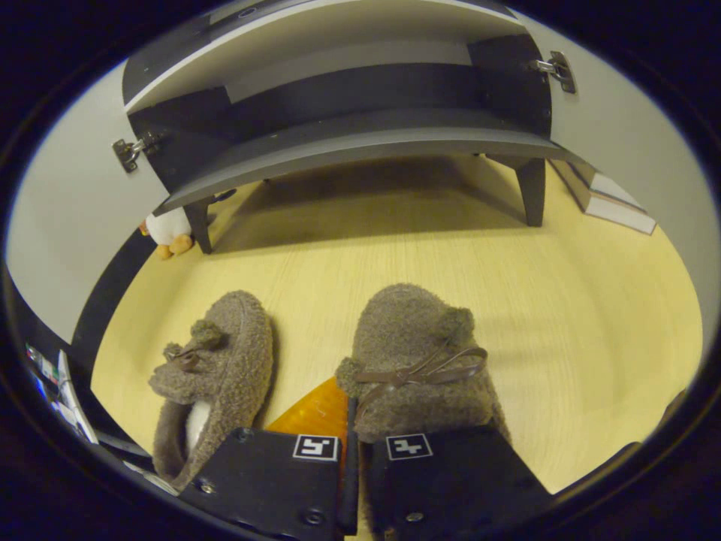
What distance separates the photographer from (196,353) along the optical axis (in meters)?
0.12

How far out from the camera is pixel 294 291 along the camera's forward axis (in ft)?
0.77

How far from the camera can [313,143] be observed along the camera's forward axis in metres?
0.20

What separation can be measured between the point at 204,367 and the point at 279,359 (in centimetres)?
7.6

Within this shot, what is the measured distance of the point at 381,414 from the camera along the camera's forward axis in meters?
0.08

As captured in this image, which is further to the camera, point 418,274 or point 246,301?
point 418,274

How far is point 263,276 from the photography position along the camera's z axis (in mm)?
257

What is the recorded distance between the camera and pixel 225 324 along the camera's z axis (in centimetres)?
15.2

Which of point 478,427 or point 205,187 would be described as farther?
point 205,187

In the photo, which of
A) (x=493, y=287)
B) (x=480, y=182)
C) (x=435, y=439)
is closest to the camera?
(x=435, y=439)

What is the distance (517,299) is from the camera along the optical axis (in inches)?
7.16

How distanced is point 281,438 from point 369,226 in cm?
25.9

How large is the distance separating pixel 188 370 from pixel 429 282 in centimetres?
20.9

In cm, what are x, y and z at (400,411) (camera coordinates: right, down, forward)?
(1.6, 6.5, 8.1)

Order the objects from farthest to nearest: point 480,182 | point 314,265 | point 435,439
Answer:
point 480,182 → point 314,265 → point 435,439

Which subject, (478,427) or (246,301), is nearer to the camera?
(478,427)

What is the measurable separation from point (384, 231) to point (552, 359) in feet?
0.76

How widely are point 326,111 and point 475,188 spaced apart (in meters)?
0.31

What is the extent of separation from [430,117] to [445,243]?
181mm

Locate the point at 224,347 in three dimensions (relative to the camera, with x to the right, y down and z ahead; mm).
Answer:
(-91, 58, 135)

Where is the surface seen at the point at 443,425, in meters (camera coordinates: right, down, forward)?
(0.032, 0.068, 0.071)

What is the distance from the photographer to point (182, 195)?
0.692 feet

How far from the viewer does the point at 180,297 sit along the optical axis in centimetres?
26.8
